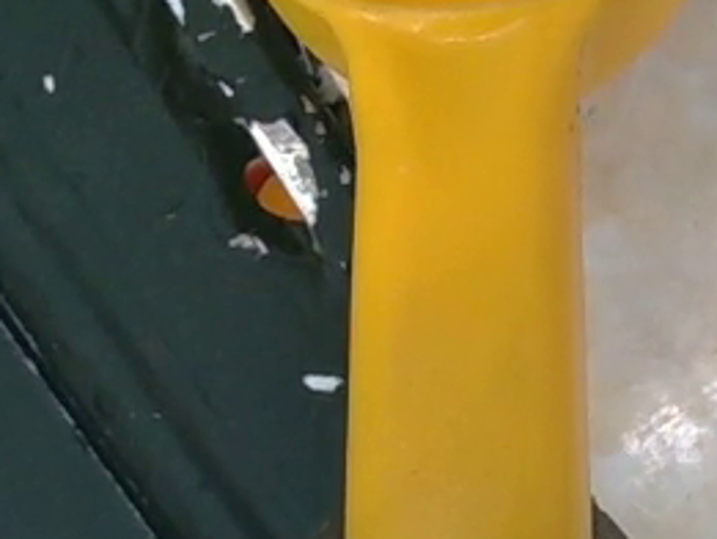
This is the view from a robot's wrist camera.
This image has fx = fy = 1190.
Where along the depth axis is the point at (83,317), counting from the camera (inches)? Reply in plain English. Measured from the camera, the point at (83,317) is 8.1 inches away.
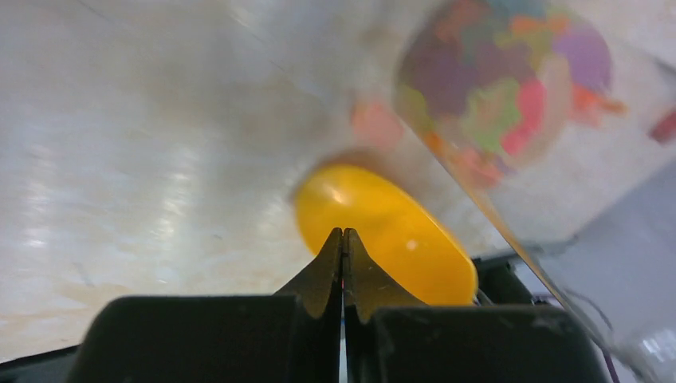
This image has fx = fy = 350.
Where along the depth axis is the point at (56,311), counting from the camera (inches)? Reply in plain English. Measured from the camera, the point at (56,311) is 5.4 inches away.
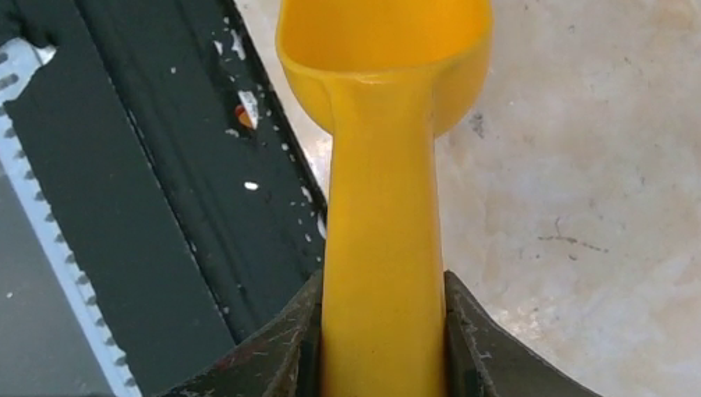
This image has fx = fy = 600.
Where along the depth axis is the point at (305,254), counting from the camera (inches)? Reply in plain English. Measured from the camera, the point at (305,254) is 11.2 inches away.
